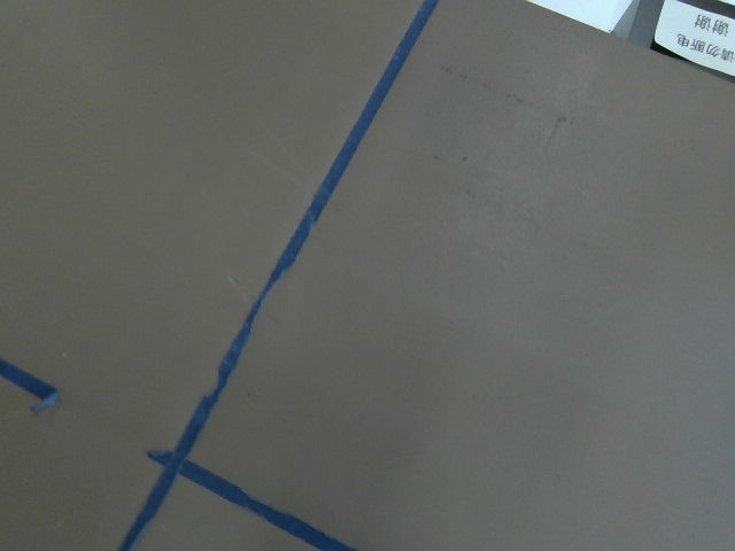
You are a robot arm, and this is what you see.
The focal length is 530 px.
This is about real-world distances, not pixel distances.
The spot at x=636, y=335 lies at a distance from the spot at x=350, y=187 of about two hundred thirteen millimetres.
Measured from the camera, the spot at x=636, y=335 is three hundred forty-five millimetres away.
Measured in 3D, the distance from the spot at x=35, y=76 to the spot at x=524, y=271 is three hundred eighty millimetres.
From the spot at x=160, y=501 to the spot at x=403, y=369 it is one hundred seventy-two millimetres.
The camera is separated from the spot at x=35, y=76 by three hundred ninety millimetres.
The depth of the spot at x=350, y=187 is three hundred sixty-eight millimetres.
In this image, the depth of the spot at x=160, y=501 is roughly three hundred twenty-nine millimetres.
